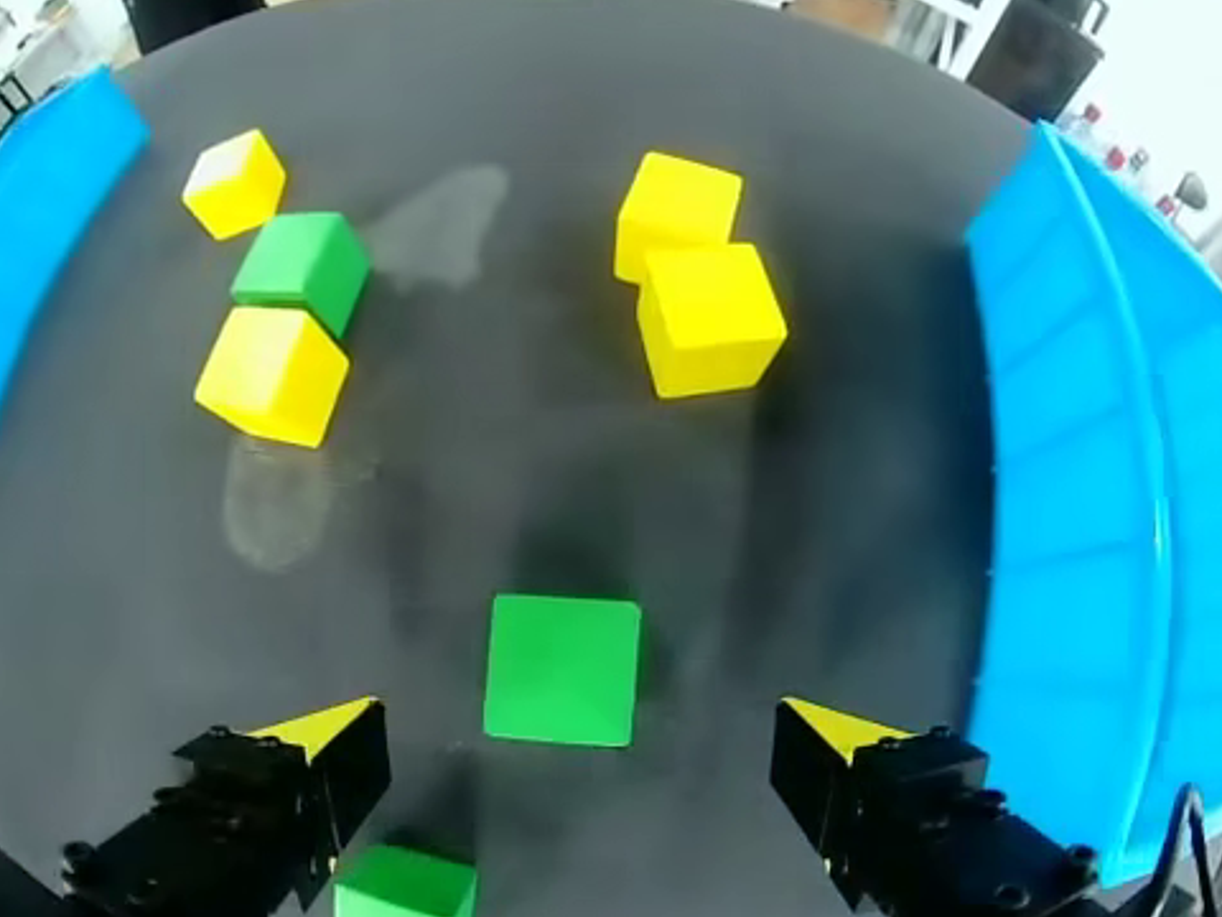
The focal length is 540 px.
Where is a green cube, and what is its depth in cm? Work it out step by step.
Location: (563, 658)
Endpoints: (490, 665), (635, 676)
Apparent span = sqrt((635 - 490)**2 + (676 - 665)**2) = 145 px
Real span ~ 2.8 cm
Distance from the camera = focal length * real span / apparent span = 540 * 2.8 / 145 = 10.4 cm
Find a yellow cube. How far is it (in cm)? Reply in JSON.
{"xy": [681, 205], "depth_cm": 12.5}
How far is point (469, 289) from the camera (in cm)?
15.1
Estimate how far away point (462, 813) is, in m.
0.123
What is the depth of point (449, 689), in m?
0.130
